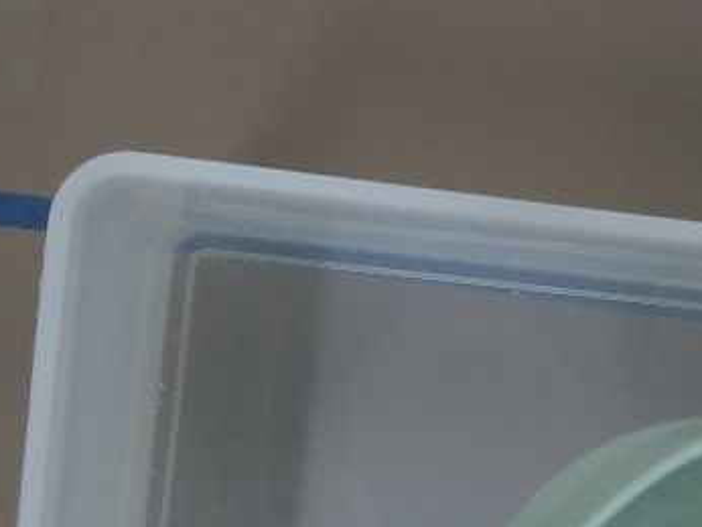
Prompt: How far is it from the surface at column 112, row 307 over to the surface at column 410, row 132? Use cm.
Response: ~11.1 cm

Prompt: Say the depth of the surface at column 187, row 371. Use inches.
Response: Estimated at 11.3 in.

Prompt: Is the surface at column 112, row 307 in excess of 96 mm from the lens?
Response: Yes.

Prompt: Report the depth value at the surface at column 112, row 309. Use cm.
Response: Looks like 23.1 cm.

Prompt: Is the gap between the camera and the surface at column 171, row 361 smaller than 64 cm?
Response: Yes.

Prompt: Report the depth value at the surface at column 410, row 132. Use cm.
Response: Depth: 29.3 cm.

